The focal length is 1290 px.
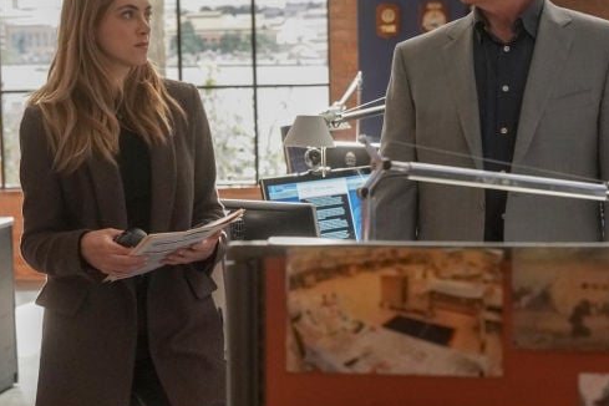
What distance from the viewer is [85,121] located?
7.74ft

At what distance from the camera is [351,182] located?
12.1 feet

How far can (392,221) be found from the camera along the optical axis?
2233mm

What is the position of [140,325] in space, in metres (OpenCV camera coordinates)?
(-0.31, 0.23, 2.38)

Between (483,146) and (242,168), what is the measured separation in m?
7.37

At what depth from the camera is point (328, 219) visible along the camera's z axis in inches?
138

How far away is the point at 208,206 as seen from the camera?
2.56 meters

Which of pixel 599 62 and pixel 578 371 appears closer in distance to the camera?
pixel 578 371

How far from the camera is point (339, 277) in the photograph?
119 centimetres

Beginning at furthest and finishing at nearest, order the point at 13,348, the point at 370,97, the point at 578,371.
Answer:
1. the point at 370,97
2. the point at 13,348
3. the point at 578,371

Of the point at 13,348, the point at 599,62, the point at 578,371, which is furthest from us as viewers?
the point at 13,348

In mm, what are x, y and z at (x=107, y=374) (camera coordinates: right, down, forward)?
(-359, 312, 2328)

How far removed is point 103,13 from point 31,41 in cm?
733

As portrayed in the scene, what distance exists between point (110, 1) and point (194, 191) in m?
0.40

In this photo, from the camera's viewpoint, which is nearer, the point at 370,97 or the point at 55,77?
the point at 55,77

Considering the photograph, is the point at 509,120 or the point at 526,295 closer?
the point at 526,295

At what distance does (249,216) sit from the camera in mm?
2852

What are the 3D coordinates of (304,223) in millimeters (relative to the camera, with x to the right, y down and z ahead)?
(0, 47, 2949)

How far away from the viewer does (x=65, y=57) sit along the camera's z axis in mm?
2409

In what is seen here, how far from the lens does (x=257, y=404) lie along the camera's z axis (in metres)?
1.22

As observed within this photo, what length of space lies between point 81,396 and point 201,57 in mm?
7364

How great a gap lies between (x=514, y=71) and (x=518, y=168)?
180 millimetres

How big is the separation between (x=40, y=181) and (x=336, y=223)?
4.15 feet
